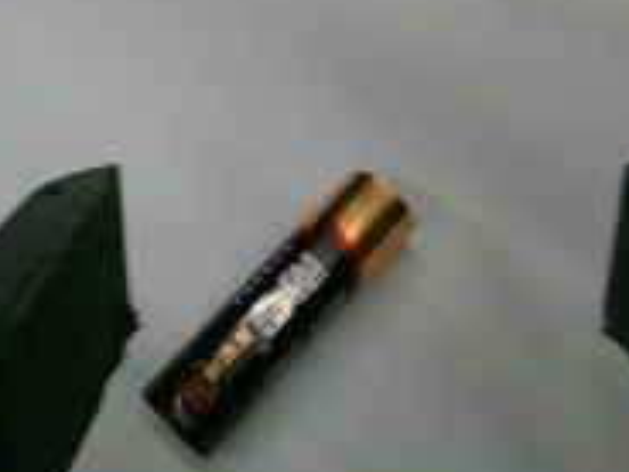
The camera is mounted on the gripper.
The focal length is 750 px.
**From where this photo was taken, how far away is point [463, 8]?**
Approx. 14.8 cm

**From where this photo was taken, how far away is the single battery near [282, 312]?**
Approx. 11.5 cm

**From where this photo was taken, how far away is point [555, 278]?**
Approx. 12.4 cm

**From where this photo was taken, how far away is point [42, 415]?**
Approx. 6.9 cm

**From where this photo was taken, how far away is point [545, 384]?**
Approx. 11.8 cm

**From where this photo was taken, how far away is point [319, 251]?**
Approx. 11.8 cm

